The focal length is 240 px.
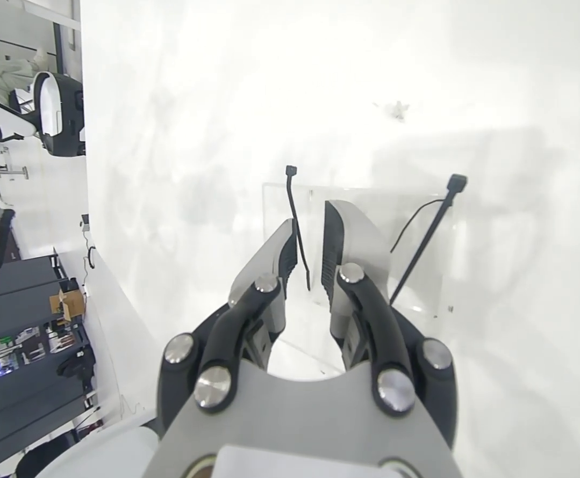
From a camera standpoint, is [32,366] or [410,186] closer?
[410,186]

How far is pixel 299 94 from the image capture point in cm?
14.8

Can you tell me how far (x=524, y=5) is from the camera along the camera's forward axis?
0.08 m

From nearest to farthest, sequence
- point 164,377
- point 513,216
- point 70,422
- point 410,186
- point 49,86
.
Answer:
point 164,377
point 513,216
point 410,186
point 49,86
point 70,422

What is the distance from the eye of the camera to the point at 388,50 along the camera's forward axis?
0.11m

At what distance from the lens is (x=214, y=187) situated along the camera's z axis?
0.23 meters

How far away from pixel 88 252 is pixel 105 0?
14.078ft

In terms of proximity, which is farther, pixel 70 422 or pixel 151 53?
pixel 70 422

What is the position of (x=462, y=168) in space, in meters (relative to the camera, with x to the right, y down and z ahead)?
(0.080, -0.033, 0.102)

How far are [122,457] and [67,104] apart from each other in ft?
9.50

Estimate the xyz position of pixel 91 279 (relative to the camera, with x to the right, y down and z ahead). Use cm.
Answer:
(-295.8, 57.6, 388.8)

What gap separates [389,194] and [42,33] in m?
4.12

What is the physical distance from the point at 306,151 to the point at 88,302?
535.5 centimetres

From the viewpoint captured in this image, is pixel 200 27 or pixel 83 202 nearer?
pixel 200 27

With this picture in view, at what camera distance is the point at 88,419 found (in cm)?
523.0

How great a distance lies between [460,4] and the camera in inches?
3.49

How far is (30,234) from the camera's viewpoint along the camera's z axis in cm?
491.4

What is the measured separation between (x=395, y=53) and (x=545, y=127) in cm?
7.3

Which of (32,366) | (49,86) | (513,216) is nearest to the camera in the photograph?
(513,216)

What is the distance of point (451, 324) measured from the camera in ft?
0.40

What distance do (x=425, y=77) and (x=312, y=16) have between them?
3.23 inches

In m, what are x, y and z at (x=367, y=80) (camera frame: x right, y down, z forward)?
(0.043, -0.087, 0.120)

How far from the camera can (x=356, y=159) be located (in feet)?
0.44
